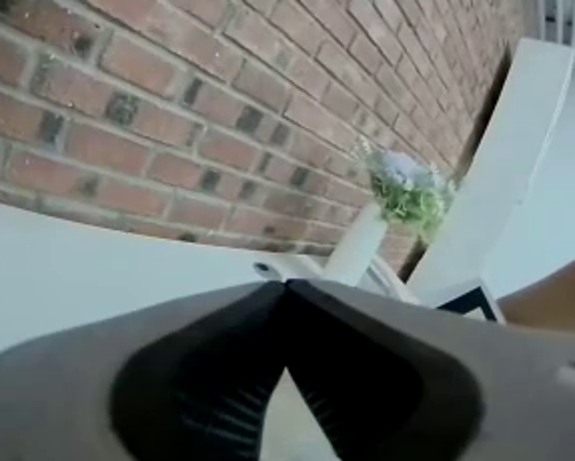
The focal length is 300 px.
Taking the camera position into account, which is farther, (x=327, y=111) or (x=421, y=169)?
(x=327, y=111)

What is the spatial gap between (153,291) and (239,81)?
1.045ft

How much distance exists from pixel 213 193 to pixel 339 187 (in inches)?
13.70

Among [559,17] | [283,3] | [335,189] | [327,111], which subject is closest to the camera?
[283,3]

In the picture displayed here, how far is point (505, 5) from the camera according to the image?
900mm

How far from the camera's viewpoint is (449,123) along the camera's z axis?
100.4 cm

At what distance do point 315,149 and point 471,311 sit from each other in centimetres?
44.6

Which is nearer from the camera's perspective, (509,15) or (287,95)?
(287,95)

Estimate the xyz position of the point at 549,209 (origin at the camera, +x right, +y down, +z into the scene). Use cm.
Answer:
(188.3, -3.3, 181.7)

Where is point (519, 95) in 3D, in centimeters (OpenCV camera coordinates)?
(105.6, -53.8, 106.1)

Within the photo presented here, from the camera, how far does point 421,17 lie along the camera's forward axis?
591 mm

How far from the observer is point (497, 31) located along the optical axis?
0.954 m

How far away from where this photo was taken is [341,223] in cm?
83.9

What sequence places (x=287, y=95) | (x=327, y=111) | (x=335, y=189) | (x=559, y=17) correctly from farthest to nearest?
(x=559, y=17) → (x=335, y=189) → (x=327, y=111) → (x=287, y=95)

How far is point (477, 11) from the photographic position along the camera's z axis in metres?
0.761

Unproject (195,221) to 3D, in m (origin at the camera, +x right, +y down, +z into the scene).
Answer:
(-0.158, -0.012, 0.518)

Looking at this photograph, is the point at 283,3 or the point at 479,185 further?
the point at 479,185

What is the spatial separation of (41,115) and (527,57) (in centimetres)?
172.9

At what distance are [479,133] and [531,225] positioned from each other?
42.36 inches

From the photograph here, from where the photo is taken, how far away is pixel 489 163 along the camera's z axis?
115.8cm

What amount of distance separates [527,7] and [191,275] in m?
2.102

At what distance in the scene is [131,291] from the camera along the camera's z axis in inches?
13.41

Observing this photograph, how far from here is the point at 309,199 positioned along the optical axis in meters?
0.687
